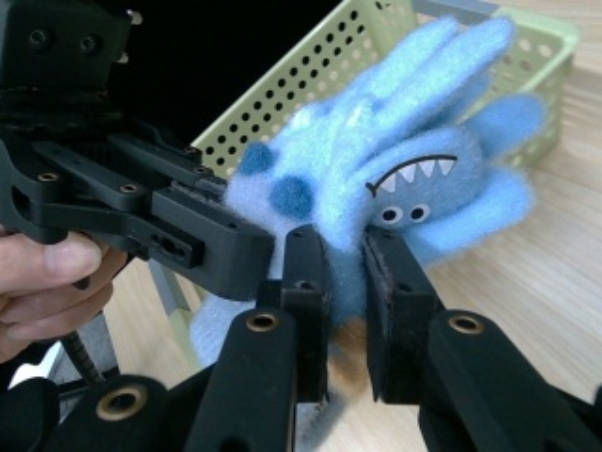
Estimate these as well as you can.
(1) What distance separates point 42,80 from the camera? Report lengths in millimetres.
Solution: Somewhere near 160 millimetres.
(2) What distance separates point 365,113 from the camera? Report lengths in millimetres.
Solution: Somewhere near 92 millimetres.
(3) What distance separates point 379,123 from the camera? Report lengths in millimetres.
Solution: Somewhere near 90 millimetres.
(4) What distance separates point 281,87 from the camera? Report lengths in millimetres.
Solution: Somewhere near 374 millimetres.
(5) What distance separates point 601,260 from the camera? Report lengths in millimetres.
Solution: Somewhere near 238 millimetres.
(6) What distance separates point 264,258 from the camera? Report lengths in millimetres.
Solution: Somewhere near 122 millimetres.
